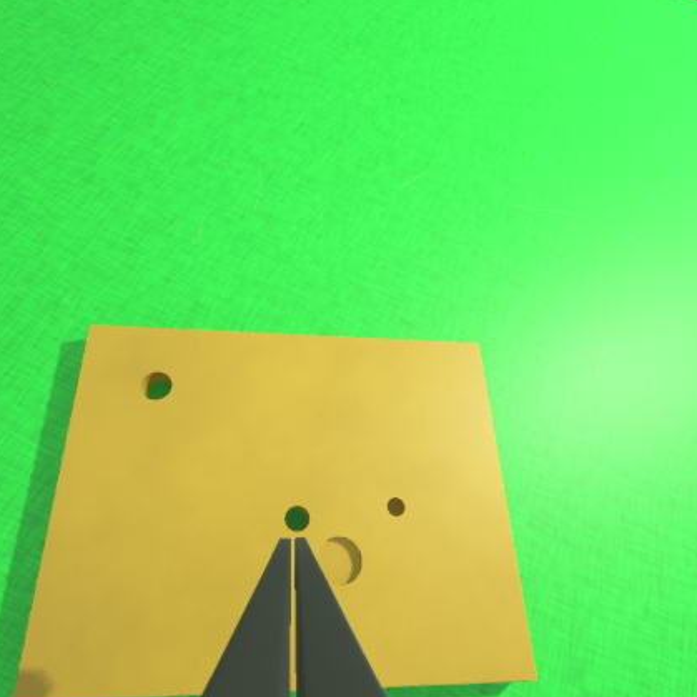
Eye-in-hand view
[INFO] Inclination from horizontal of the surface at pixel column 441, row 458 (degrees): 0°
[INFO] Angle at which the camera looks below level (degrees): 60°
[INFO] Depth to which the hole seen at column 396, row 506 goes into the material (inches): 0.3 inches
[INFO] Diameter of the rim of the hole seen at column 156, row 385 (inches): 0.6 inches
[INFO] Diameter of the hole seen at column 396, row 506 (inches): 0.3 inches
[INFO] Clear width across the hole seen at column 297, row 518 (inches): 0.4 inches
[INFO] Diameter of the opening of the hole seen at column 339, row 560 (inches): 0.8 inches
